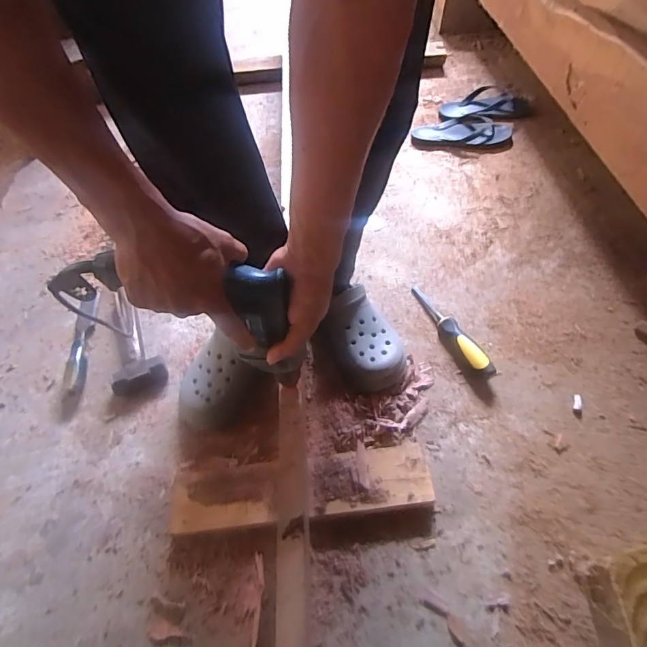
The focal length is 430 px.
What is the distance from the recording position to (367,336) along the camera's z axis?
71.9cm

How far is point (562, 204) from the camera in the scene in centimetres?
97.1

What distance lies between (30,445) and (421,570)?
2.068 feet

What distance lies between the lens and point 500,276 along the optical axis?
86.2 centimetres

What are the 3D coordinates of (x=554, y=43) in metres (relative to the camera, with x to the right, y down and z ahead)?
(0.528, -0.642, 0.989)

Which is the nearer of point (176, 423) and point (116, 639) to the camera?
point (116, 639)

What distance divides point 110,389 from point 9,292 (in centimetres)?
37.4

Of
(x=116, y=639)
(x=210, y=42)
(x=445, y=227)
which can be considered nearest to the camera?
(x=210, y=42)

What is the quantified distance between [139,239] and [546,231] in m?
0.862

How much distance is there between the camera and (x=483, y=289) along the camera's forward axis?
2.774ft

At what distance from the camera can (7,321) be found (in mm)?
859

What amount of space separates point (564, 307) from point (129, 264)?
756 mm

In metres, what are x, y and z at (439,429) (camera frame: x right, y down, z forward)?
(0.183, 0.167, 0.683)

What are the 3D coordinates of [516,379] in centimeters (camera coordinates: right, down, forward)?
(32.7, 9.4, 73.1)

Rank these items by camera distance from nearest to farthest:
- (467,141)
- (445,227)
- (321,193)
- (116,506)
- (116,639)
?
(321,193)
(116,639)
(116,506)
(445,227)
(467,141)

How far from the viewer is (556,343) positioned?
76.8cm

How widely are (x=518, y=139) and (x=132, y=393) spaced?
1108 mm

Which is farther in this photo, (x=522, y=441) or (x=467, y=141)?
(x=467, y=141)

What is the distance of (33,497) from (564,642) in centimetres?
74.6

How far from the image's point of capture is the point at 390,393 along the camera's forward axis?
27.62 inches

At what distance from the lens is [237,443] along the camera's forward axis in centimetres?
67.1

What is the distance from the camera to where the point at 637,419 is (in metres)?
0.681
